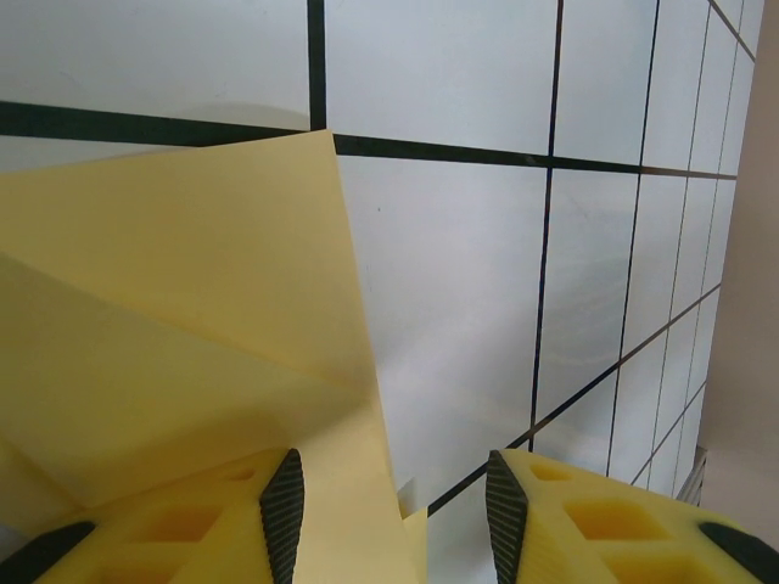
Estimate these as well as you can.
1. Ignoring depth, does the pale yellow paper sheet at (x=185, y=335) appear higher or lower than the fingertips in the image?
higher
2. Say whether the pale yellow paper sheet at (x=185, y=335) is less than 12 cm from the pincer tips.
yes
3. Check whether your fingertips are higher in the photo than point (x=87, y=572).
yes
